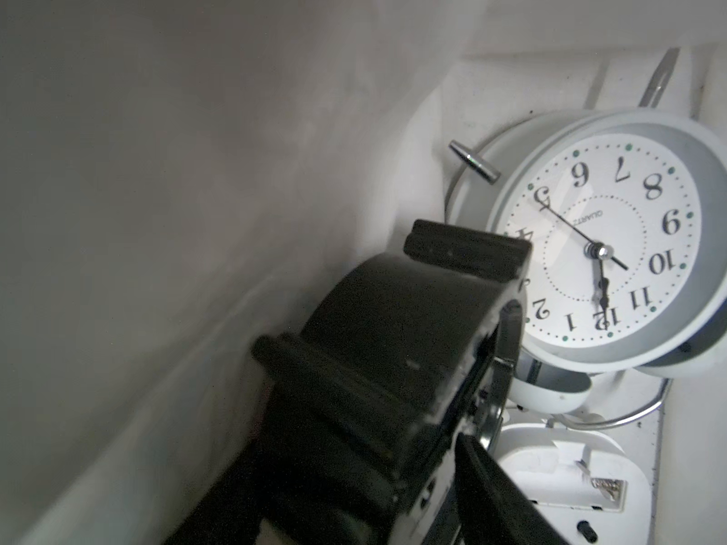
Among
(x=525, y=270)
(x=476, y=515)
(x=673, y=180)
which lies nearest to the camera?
(x=476, y=515)

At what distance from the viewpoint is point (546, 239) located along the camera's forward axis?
15.8 centimetres

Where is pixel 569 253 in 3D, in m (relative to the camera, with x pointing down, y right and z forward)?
(-0.009, 0.111, 0.161)

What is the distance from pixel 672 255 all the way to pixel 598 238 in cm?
3.9

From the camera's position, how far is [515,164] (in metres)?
0.139

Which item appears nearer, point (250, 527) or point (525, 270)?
point (250, 527)

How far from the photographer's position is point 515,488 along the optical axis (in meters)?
0.070

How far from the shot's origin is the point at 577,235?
0.159 m

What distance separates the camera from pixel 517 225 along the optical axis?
0.152 meters

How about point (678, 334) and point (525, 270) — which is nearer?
point (525, 270)

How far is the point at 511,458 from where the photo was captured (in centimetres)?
19.6

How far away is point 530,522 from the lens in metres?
0.061

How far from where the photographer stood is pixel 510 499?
0.067m

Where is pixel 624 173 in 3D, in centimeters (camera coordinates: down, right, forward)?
(-4.6, 13.0, 14.8)

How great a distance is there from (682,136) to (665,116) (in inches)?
0.55

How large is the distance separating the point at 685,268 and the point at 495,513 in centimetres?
17.5

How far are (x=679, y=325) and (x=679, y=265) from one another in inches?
1.18

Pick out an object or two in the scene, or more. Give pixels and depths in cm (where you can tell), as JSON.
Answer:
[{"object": "black alarm clock", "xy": [373, 340]}, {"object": "white alarm clock", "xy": [609, 235], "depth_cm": 15.9}]
